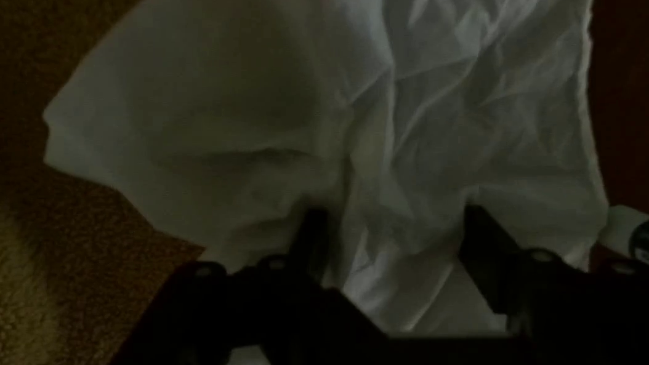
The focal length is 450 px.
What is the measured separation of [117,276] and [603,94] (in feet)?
0.609

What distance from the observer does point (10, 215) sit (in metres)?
0.137

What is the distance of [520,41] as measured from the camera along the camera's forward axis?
0.485ft

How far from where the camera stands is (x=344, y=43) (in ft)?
0.451

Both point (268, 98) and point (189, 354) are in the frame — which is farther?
point (268, 98)

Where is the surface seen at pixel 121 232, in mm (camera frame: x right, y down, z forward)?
(-67, 16, 148)

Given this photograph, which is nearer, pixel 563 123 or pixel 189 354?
pixel 189 354

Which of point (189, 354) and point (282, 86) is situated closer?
point (189, 354)

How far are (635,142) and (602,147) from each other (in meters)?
0.014

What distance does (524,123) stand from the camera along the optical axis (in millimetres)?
154

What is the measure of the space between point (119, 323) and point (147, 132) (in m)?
0.068

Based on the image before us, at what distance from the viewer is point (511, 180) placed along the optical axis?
6.22 inches

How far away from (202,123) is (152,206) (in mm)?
31

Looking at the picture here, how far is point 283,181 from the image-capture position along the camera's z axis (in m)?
0.146

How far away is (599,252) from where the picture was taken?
183mm

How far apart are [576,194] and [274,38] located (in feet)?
0.387

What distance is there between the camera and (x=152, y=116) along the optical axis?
0.452 ft

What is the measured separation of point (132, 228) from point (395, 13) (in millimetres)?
109

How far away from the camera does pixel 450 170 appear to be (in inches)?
6.04

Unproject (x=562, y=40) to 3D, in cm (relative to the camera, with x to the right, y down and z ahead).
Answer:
(7.7, -4.6, 14.8)

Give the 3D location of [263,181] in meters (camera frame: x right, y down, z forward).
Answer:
(-0.020, 0.000, 0.146)
